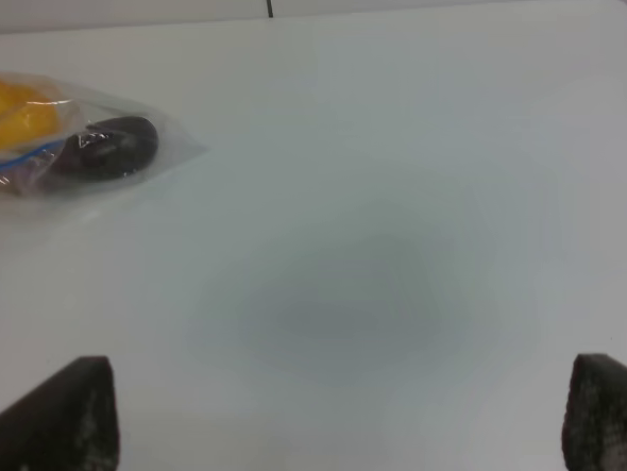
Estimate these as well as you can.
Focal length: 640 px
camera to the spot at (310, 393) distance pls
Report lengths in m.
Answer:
Looks like 0.401 m.
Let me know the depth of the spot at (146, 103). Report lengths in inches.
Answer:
The spot at (146, 103) sits about 24.5 in away.
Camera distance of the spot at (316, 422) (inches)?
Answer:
Maybe 15.3 in.
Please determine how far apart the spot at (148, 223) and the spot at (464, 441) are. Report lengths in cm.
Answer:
That's roughly 29.2 cm.
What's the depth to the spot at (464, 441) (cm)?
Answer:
The depth is 37.1 cm.
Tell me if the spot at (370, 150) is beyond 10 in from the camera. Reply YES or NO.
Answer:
YES
